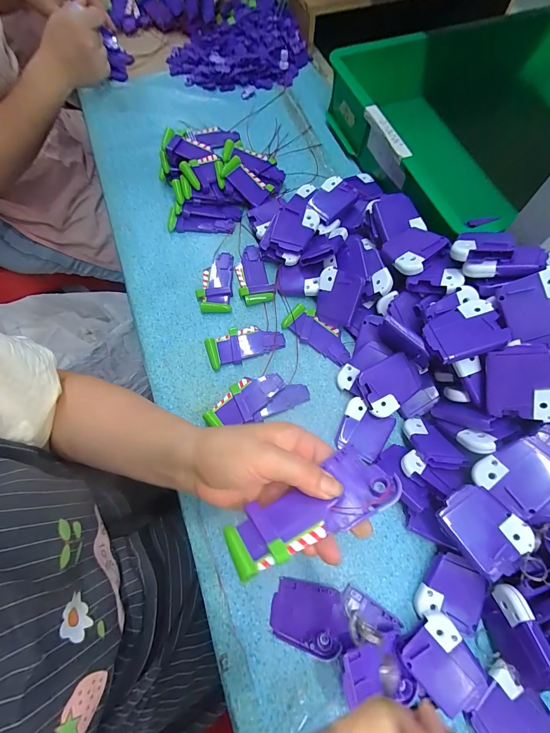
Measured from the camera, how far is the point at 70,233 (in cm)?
69.1

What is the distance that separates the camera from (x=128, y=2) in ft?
2.171

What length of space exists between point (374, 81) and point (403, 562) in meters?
0.663

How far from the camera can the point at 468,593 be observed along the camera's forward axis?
0.269 metres

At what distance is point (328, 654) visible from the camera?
0.840 ft

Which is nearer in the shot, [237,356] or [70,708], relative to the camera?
[70,708]

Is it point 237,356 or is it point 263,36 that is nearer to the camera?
point 237,356

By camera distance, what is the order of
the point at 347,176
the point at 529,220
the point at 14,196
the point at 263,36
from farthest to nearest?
the point at 14,196 > the point at 263,36 > the point at 347,176 > the point at 529,220

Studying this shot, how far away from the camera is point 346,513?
21.5cm

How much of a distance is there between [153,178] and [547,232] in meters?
0.489

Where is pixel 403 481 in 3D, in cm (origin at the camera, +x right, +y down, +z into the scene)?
(12.4, 11.3, 30.0)

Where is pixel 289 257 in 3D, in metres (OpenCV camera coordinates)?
(0.019, -0.131, 0.407)

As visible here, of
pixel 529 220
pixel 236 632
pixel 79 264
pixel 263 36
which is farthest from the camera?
pixel 79 264

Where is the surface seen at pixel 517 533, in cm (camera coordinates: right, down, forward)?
(19.5, 13.6, 24.6)

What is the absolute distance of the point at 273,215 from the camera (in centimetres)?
41.9

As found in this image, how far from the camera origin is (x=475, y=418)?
0.285 metres

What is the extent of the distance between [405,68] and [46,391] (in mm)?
658

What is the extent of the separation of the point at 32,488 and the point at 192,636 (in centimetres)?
29.8

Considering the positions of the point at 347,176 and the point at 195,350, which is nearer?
the point at 195,350

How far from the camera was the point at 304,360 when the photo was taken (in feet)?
1.242

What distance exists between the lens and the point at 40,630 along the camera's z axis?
18.4 cm

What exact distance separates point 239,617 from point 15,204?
0.791 metres

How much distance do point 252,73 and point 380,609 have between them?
778 millimetres
